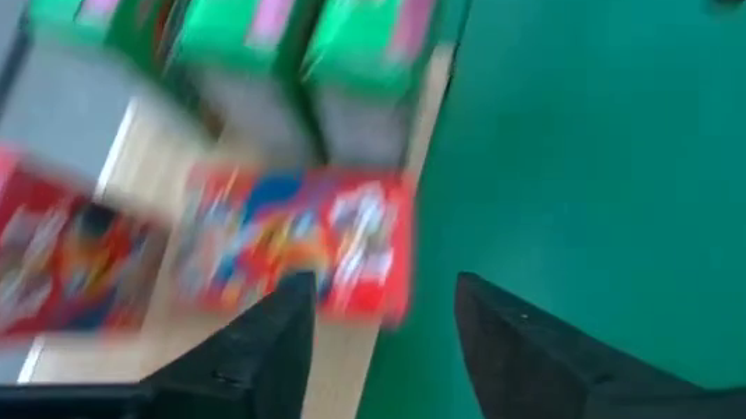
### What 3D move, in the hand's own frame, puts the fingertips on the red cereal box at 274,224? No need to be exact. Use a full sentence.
Measured from the fingertips in the end effector's frame, the red cereal box at 274,224 lies 5 centimetres left, 3 centimetres down and 12 centimetres forward.

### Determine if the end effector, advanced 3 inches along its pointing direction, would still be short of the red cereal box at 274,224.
yes

